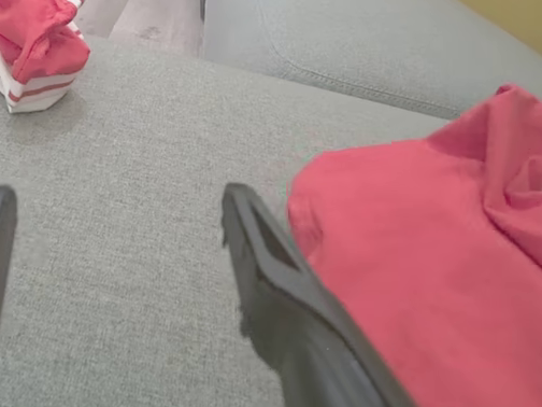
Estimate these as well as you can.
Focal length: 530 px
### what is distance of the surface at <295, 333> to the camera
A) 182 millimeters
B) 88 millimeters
B

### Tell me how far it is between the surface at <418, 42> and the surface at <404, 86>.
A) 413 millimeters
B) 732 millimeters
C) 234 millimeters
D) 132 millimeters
D

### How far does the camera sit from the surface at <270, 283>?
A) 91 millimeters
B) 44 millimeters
A

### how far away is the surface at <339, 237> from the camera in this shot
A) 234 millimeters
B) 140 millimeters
A

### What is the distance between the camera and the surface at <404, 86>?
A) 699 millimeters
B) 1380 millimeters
A

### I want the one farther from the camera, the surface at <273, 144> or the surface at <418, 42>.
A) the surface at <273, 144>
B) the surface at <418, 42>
B

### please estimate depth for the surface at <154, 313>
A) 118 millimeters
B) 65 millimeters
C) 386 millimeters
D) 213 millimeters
D

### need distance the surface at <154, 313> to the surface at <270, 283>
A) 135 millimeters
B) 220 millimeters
A

